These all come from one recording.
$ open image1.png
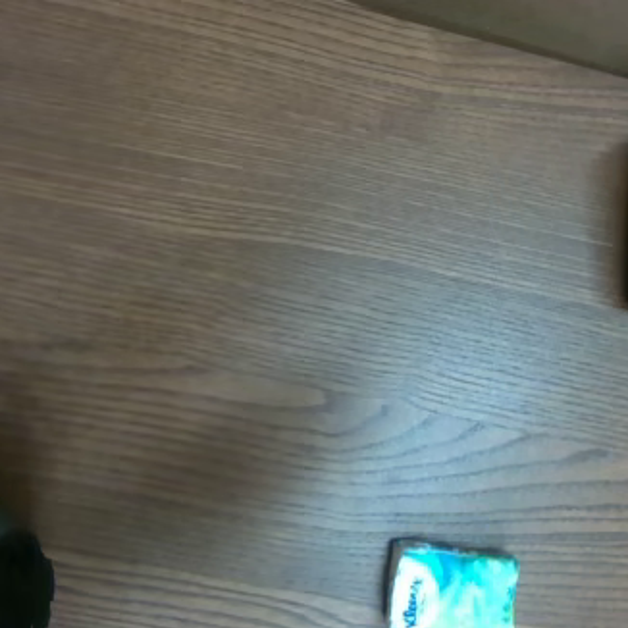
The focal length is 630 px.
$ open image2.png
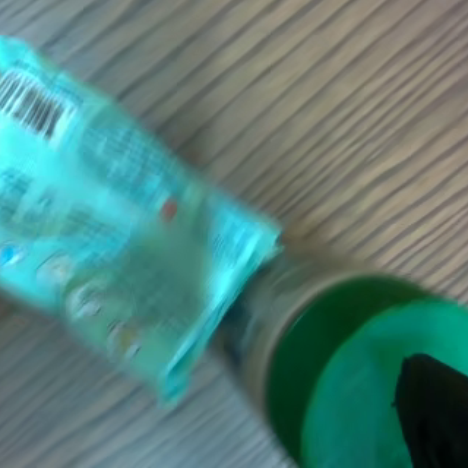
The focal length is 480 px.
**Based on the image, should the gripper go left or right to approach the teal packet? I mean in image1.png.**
Right

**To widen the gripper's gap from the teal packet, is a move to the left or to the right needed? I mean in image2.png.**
Right

